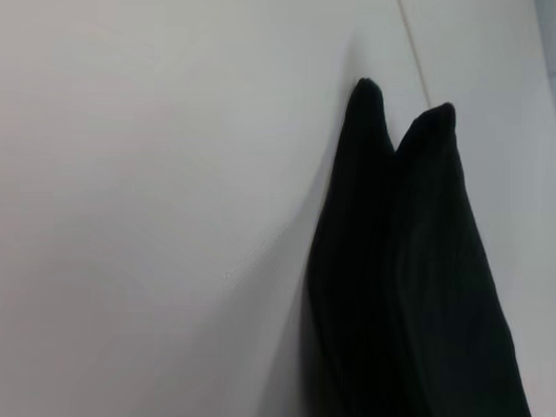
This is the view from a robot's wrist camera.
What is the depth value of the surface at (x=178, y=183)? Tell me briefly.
Approximately 0.154 m.
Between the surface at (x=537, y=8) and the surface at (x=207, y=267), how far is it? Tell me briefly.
Roughly 0.899 m in a straight line.
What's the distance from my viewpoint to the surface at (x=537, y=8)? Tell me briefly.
Estimated at 0.916 m.
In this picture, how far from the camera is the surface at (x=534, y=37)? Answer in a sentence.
It's about 0.816 m away.
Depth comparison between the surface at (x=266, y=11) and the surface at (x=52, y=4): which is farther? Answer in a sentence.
That would be the surface at (x=266, y=11).
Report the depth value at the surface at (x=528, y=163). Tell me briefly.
Approximately 0.662 m.
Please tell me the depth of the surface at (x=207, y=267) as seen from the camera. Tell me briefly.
Maybe 0.162 m.
